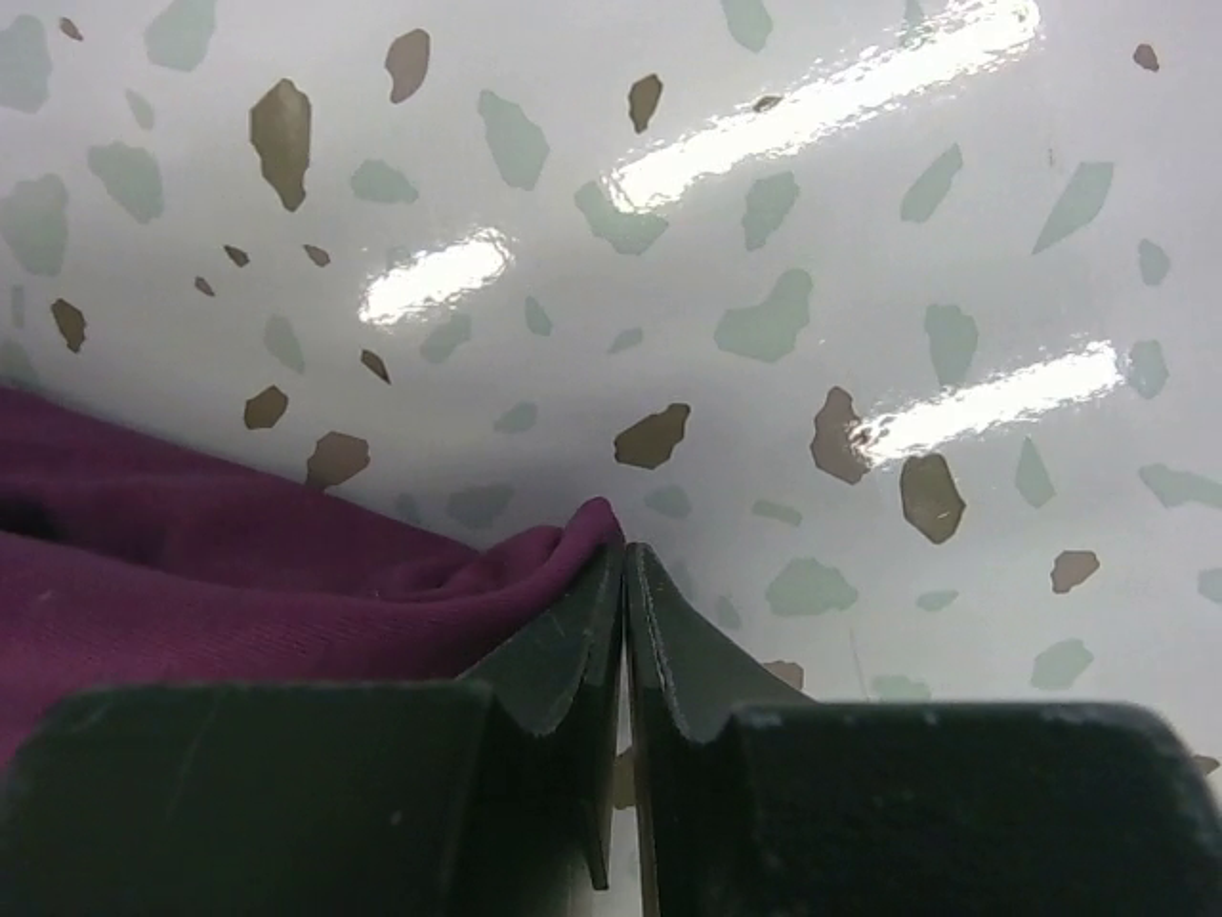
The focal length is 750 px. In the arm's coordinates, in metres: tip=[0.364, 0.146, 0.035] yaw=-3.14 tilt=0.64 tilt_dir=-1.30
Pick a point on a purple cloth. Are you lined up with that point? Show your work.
Purple cloth: pixel (163, 593)
Going straight down, the gripper lands at: (640, 523)
Error right in the image ≈ -0.075 m
Error up in the image ≈ 0.001 m
Image right, in the arm's axes = (cos(yaw), sin(yaw)) = (cos(-3.14), sin(-3.14)) = (-1.000, -0.002)
Image up, in the arm's axes = (-sin(yaw), cos(yaw)) = (0.002, -1.000)
Move = error right × image right + error up × image up = -0.075 × (-1.000, -0.002) + 0.001 × (0.002, -1.000) = (0.075, -0.001) m
Target = tip + move = (0.364, 0.146) + (0.075, -0.001) = (0.439, 0.145) m
Length of the move = √(0.075² + (-0.001)²) = 0.075 m
Lined up (within 0.02 m)? 0.075 ≥ 0.02, so no
